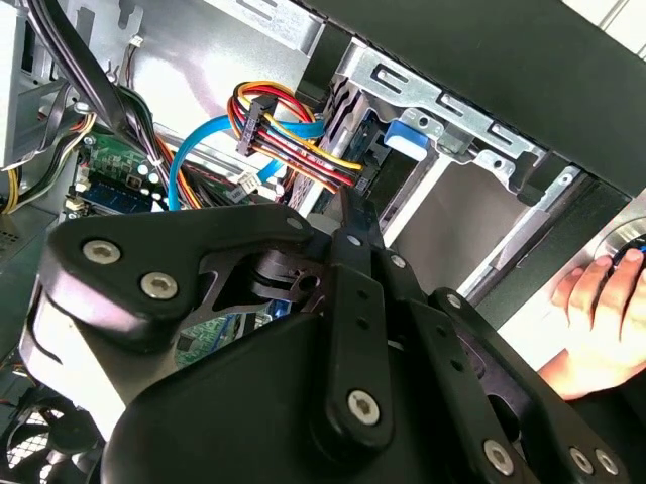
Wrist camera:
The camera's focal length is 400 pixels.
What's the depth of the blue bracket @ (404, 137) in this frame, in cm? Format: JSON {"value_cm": 14.8}
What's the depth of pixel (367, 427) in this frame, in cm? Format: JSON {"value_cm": 6.1}
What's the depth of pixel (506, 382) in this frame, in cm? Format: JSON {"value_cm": 10.0}
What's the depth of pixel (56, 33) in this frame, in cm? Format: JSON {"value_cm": 15.9}
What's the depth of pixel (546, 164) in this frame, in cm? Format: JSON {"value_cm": 14.7}
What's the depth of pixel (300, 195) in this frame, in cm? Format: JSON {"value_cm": 20.6}
